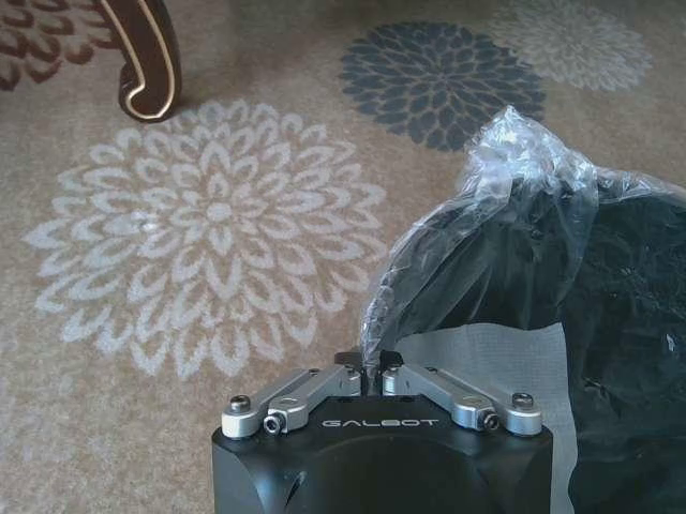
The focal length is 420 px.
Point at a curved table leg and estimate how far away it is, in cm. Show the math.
Location: (145, 59)
Edges: (125, 61), (178, 51)
Apparent span = √((178 - 125)² + (61 - 51)²) = 54 px
True span ≈ 7.0 cm
Distance from the camera = focal length · true span / apparent span = 420 · 7.0 / 54 = 54.4 cm
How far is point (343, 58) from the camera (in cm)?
76.6
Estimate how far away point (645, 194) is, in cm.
21.0
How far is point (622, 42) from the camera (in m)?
0.887
